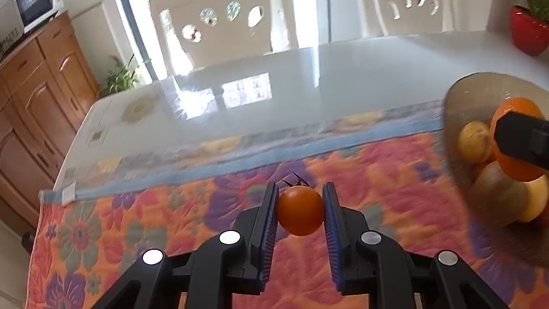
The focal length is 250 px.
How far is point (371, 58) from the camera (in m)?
0.461
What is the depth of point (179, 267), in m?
0.068
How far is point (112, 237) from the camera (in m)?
0.212
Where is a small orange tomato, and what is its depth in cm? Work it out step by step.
Location: (299, 208)
Edge pixels: (300, 185), (300, 236)
Size in the image = 236 − 185 = 51 px
Real size ≈ 2.3 cm
Depth = focal length × real size / size in the image = 250 × 2.3 / 51 = 11.3 cm
